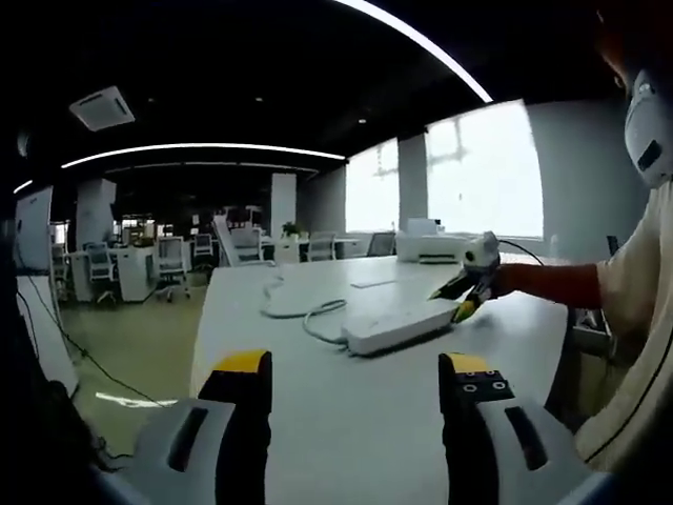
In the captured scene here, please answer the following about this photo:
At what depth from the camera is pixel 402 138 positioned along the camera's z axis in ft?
11.461

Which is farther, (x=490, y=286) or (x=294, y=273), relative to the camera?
(x=294, y=273)

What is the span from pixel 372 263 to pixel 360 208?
3603 millimetres

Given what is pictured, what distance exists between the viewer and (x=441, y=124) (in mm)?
2801

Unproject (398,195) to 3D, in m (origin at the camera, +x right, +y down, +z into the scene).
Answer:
(0.823, -1.020, 3.754)

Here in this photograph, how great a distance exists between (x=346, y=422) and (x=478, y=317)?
364mm

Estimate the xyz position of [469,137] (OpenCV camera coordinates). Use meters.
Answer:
(1.645, -1.610, 2.453)

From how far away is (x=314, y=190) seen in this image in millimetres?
6341

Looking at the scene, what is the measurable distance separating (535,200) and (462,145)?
1304 mm

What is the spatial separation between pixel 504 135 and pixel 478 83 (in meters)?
0.814

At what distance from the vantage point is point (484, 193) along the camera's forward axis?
2.412 metres

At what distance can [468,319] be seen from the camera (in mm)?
395

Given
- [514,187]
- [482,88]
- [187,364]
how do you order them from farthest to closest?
[514,187] > [482,88] > [187,364]

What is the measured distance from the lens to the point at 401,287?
682 mm

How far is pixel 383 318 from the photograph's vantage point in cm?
34.3

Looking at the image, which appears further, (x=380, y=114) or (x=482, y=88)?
(x=380, y=114)

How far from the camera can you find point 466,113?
2.333 metres

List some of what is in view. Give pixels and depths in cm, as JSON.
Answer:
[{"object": "printer", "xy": [436, 242], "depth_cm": 124.1}, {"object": "table", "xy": [357, 442], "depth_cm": 13.4}]
